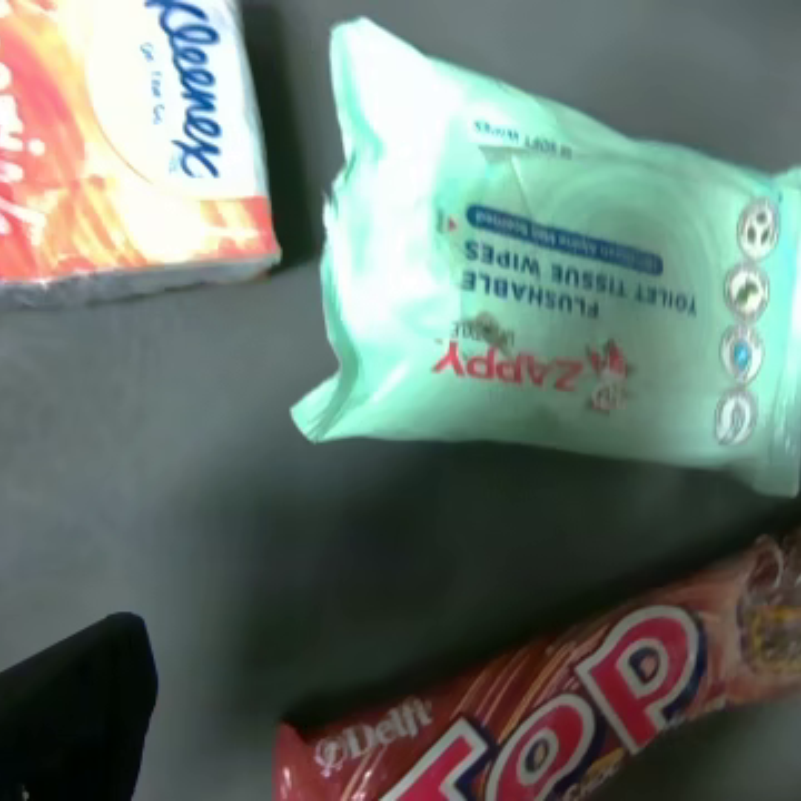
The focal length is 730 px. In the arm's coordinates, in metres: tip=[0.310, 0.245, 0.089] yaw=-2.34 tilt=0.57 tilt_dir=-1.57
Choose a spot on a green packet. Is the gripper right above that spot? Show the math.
Green packet: pixel (570, 268)
Going straight down, the gripper lands at: (349, 532)
Error right in the image ≈ 0.042 m
Error up in the image ≈ 0.059 m
Image right, in the arm's axes = (cos(yaw), sin(yaw)) = (cos(-2.34), sin(-2.34)) = (-0.696, -0.718)
Image up, in the arm's axes = (-sin(yaw), cos(yaw)) = (0.718, -0.696)
Move = error right × image right + error up × image up = 0.042 × (-0.696, -0.718) + 0.059 × (0.718, -0.696) = (0.013, -0.071) m
Goal = tip + move = (0.310, 0.245) + (0.013, -0.071) = (0.323, 0.174) m
Length of the move = √(0.013² + (-0.071)²) = 0.072 m
Lined up (within 0.02 m)? 0.072 ≥ 0.02, so no
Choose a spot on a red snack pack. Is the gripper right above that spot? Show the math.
Red snack pack: pixel (526, 730)
Going straight down, the gripper lands at: (349, 532)
Error right in the image ≈ 0.034 m
Error up in the image ≈ -0.044 m
Image right, in the arm's axes = (cos(yaw), sin(yaw)) = (cos(-2.34), sin(-2.34)) = (-0.696, -0.718)
Image up, in the arm's axes = (-sin(yaw), cos(yaw)) = (0.718, -0.696)
Move = error right × image right + error up × image up = 0.034 × (-0.696, -0.718) + (-0.044) × (0.718, -0.696) = (-0.055, 0.006) m
Goal = tip + move = (0.310, 0.245) + (-0.055, 0.006) = (0.255, 0.251) m
Length of the move = √((-0.055)² + 0.006²) = 0.055 m
Lined up (within 0.02 m)? 0.055 ≥ 0.02, so no
